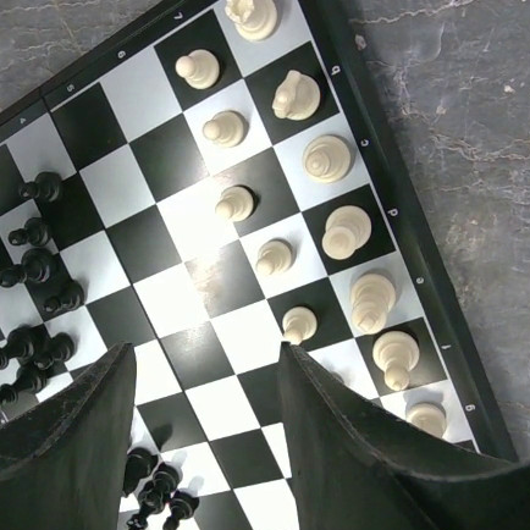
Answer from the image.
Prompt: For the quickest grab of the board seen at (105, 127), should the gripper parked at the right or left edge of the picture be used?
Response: Left

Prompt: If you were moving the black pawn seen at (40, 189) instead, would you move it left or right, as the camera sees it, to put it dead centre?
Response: Right

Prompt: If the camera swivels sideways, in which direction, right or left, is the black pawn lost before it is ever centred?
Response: Right

